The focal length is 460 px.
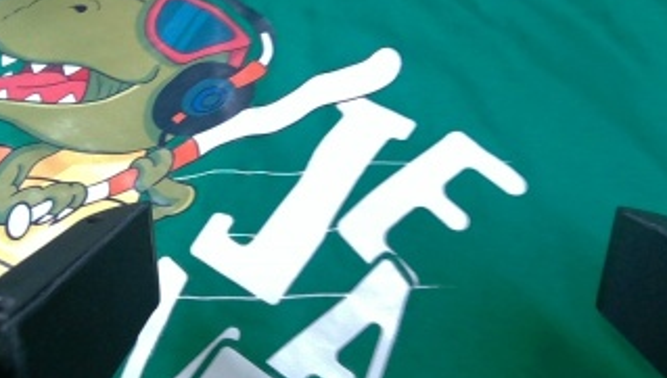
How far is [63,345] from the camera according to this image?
0.059 metres

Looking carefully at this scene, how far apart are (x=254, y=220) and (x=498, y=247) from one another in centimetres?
6.3

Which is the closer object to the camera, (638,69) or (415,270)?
(415,270)

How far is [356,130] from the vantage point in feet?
0.435

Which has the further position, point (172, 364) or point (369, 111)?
point (369, 111)

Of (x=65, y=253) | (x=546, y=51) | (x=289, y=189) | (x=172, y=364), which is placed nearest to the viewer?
(x=65, y=253)

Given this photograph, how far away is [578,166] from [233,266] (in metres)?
0.097

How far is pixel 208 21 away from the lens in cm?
15.6

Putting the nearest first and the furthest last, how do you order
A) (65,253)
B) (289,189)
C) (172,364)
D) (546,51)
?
(65,253)
(172,364)
(289,189)
(546,51)

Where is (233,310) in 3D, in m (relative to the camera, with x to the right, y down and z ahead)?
(-0.024, 0.029, 0.108)

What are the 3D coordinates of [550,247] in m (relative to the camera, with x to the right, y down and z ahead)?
(0.055, 0.015, 0.114)

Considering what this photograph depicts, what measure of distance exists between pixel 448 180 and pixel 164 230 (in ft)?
0.252

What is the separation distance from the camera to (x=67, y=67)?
0.483 ft

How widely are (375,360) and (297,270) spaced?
0.028 metres

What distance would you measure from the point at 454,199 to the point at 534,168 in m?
0.025

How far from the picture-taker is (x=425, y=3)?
15.8cm

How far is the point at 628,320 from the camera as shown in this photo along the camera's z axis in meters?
0.077

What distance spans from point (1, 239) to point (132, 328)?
0.230 ft

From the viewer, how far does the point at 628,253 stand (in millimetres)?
77

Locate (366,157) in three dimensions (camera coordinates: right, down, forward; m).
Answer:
(0.009, -0.009, 0.128)

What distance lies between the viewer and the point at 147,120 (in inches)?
5.36

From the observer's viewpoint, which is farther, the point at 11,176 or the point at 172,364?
the point at 11,176

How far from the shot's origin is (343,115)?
13.5 cm
